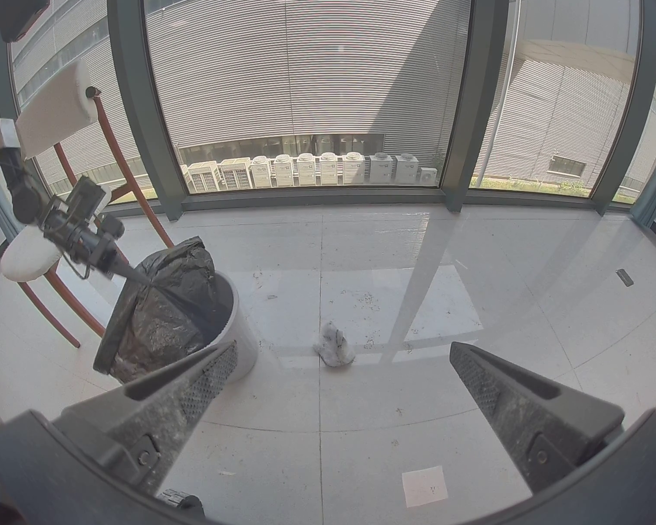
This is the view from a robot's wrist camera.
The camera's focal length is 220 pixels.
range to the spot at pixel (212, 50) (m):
0.612
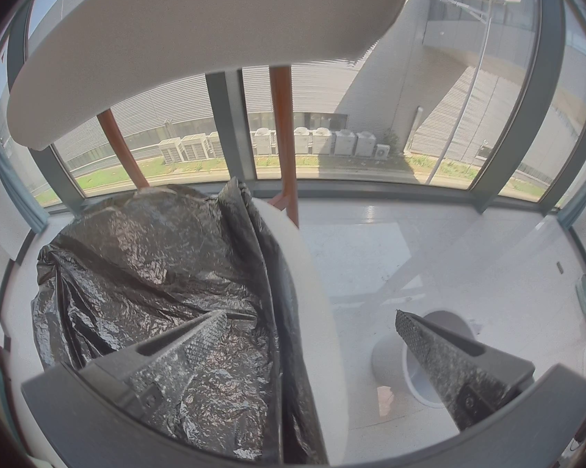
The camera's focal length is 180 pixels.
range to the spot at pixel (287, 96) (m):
0.192
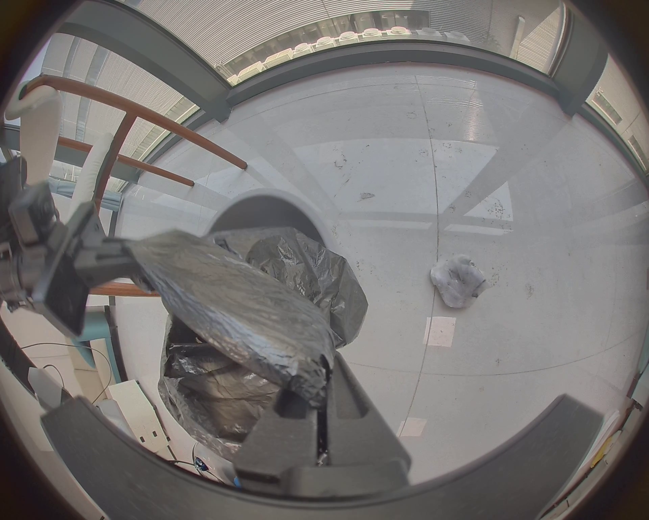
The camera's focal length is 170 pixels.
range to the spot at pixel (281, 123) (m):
0.482
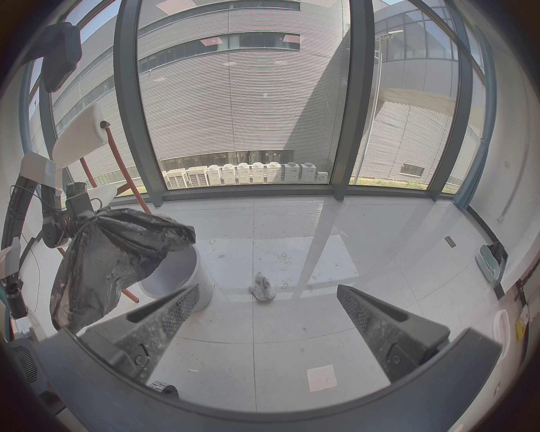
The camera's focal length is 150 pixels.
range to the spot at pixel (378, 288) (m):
0.546
